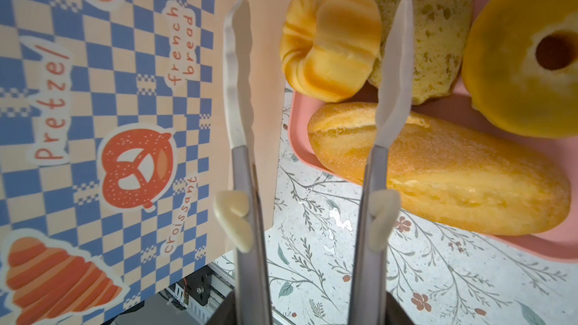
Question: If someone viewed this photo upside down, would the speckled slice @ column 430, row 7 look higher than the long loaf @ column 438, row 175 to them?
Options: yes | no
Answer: no

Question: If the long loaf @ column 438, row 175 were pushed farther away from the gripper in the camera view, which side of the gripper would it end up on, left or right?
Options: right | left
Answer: right

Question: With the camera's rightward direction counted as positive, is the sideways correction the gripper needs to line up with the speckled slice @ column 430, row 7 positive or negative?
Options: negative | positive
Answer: positive

